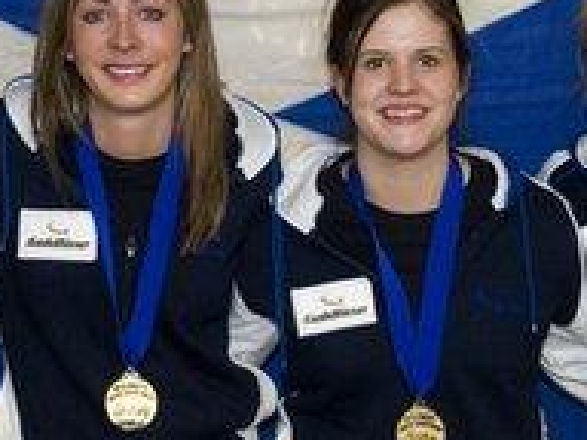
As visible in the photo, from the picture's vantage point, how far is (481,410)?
7.30 ft

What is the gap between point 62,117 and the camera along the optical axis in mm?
2345

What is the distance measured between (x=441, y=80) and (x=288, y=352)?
434mm

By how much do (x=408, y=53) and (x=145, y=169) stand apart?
40 centimetres

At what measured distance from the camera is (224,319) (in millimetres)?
2324

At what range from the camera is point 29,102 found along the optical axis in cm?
238

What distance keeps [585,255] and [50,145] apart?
0.77m

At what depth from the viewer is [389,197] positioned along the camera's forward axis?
7.63ft

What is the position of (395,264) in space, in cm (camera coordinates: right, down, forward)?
(14, 6, 226)

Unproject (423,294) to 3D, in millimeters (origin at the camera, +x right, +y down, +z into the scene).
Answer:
(173, 101, 2231)

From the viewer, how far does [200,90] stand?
2.37 m

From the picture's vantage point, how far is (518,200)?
2.35m

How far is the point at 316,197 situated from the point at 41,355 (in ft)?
1.48

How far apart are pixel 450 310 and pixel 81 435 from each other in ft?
1.74

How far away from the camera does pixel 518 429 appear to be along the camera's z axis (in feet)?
7.40

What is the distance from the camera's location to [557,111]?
285 cm

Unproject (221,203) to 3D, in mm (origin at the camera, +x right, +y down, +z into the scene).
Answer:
(-102, -24, 2308)

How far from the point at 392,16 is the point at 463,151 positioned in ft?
0.77
